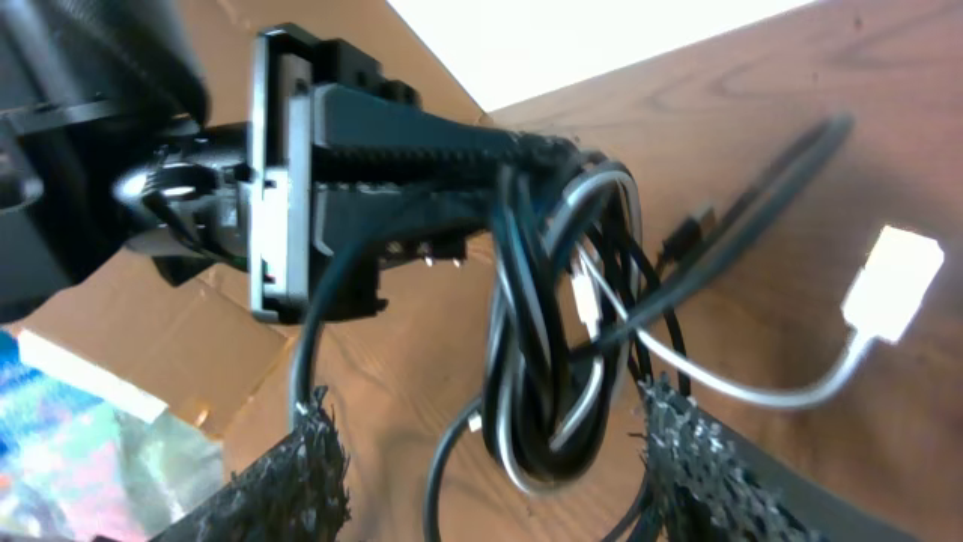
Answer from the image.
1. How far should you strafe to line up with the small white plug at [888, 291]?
Right 20.5 centimeters
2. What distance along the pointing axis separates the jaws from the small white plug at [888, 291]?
About 14.6 centimeters
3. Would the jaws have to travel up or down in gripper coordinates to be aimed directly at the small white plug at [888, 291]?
Down
